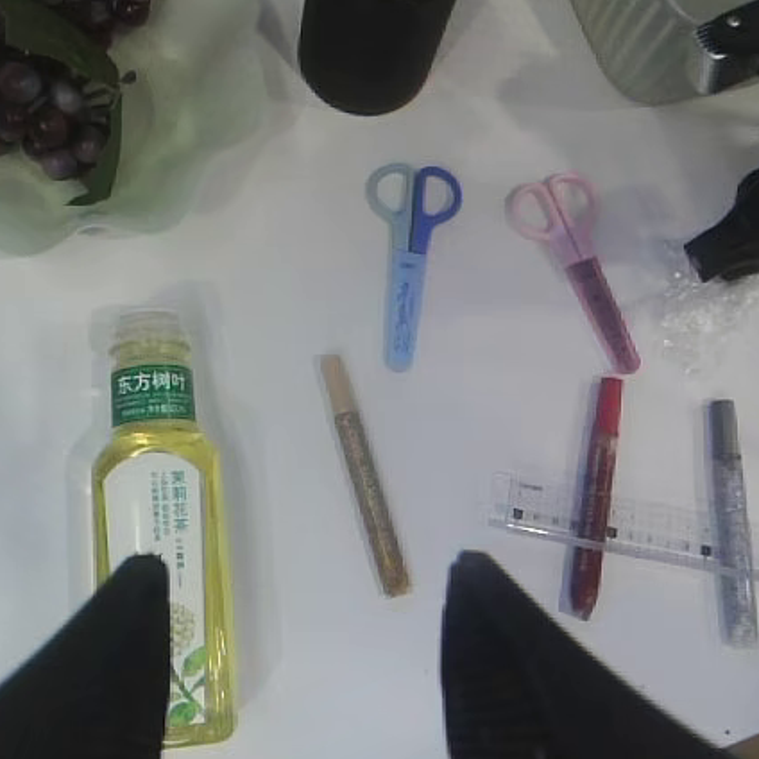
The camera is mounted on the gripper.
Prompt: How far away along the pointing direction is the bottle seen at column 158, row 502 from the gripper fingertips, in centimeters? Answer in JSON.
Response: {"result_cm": 24.8}

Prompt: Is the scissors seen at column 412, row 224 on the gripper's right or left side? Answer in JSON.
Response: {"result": "right"}

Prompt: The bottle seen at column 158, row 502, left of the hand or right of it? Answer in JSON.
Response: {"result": "left"}

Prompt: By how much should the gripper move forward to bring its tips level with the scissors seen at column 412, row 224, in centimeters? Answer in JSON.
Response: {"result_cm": 39.4}

